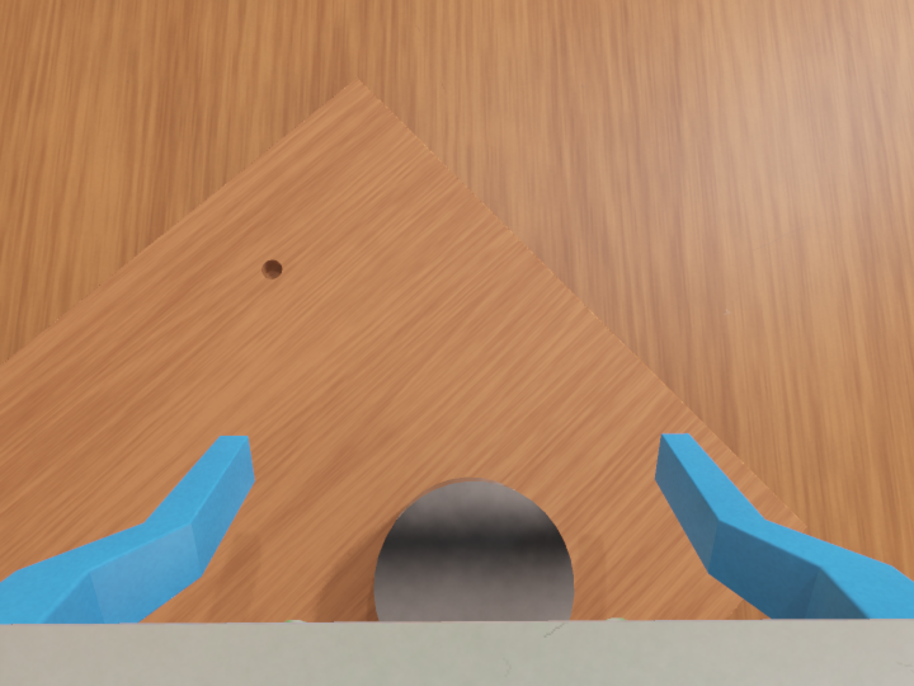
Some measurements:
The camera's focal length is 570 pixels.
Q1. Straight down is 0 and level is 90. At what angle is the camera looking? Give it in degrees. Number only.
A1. 10

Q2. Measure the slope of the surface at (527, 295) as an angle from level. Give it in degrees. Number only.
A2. 0

